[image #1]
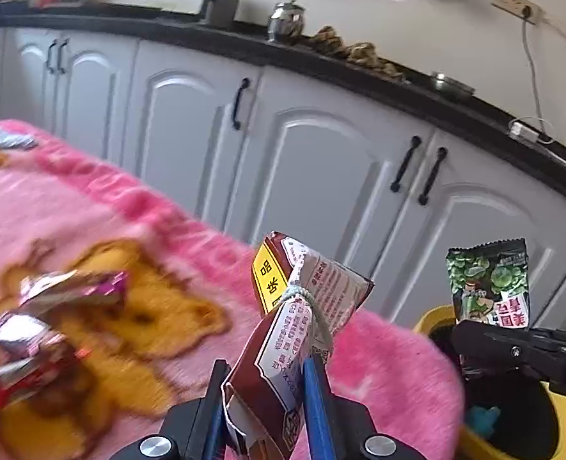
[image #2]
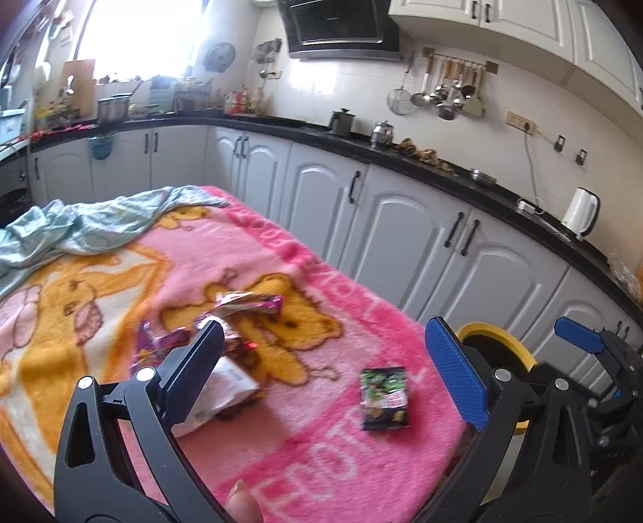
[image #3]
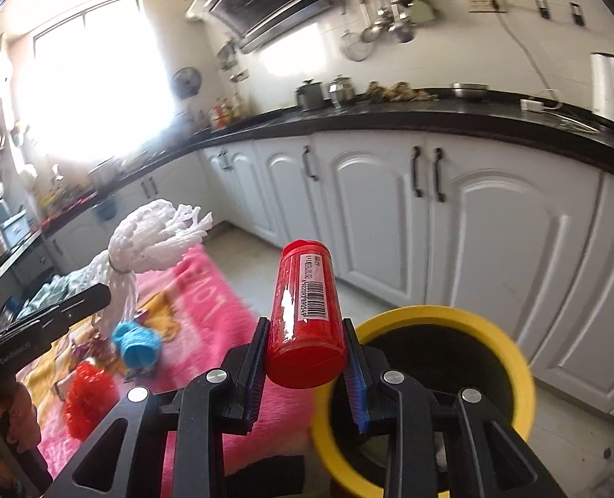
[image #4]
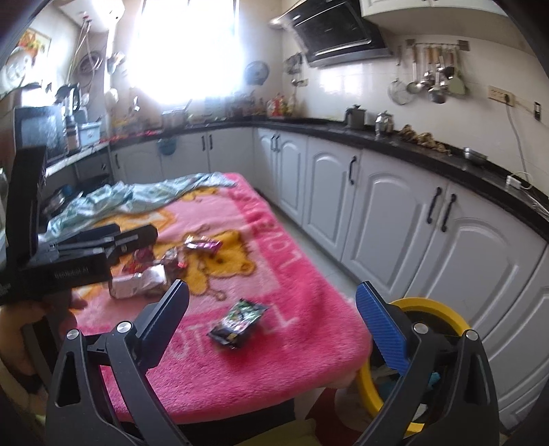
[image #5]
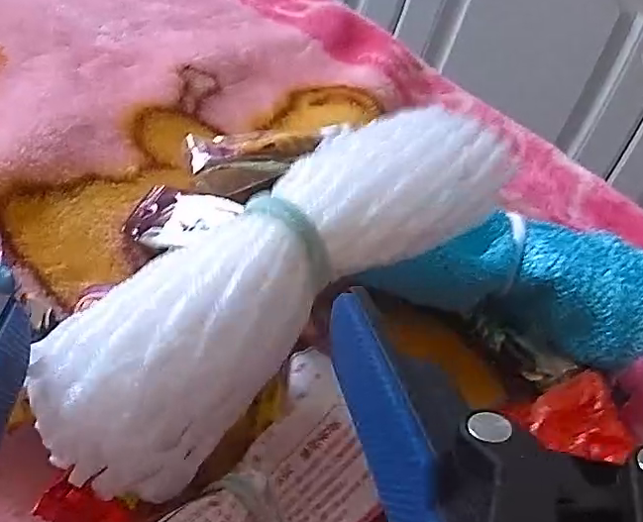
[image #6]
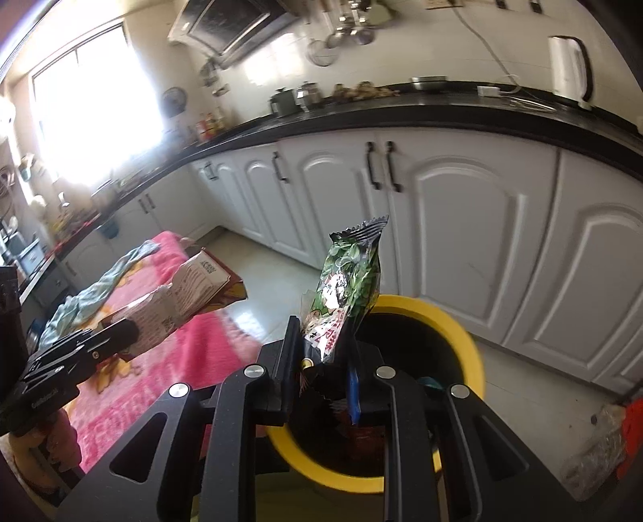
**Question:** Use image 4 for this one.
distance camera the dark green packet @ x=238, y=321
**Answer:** 248 millimeters

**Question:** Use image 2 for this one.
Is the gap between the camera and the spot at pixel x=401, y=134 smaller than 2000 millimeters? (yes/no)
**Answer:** Yes

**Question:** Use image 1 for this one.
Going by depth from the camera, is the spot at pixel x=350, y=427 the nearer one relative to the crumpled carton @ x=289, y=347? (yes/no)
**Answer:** Yes

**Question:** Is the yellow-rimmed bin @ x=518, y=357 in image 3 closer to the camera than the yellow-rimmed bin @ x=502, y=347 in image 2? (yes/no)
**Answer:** Yes

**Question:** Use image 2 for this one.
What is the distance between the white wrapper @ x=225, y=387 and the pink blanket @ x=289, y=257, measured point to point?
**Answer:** 274 millimeters

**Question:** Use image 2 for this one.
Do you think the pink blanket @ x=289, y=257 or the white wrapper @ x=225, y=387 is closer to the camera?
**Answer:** The white wrapper

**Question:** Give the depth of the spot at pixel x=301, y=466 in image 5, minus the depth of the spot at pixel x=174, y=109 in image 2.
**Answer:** -1346 millimeters

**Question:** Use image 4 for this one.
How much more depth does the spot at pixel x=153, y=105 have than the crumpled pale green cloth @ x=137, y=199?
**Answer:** 1064 millimeters

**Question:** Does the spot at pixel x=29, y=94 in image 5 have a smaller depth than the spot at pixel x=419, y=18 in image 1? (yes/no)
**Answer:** Yes

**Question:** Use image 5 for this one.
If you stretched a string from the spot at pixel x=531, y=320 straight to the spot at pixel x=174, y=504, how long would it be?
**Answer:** 144 millimeters

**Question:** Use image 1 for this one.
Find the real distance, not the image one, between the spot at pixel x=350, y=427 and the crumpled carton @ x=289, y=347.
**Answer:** 35 millimeters

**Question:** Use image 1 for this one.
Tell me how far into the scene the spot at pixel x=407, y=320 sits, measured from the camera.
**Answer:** 893 millimeters

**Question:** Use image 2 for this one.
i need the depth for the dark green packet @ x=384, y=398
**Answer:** 220 millimeters

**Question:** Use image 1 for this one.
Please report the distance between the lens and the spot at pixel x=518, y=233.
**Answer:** 711 millimeters

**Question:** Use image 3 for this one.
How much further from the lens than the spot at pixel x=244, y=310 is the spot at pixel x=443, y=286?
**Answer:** 310 millimeters

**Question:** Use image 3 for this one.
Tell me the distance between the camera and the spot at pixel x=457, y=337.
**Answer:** 317 millimeters

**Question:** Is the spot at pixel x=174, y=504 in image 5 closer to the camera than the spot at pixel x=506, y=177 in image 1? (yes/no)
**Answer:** Yes

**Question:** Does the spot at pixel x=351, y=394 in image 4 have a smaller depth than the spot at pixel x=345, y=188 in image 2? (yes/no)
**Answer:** Yes

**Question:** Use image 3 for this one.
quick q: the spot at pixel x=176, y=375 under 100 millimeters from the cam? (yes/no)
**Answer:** No

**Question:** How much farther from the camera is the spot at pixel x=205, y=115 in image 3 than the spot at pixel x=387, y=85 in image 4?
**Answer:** 1049 millimeters

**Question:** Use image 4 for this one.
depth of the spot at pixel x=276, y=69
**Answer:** 1964 millimeters

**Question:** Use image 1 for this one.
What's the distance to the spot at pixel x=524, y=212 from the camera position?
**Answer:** 691 millimeters

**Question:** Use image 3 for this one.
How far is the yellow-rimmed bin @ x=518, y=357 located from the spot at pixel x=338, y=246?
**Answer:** 797 millimeters

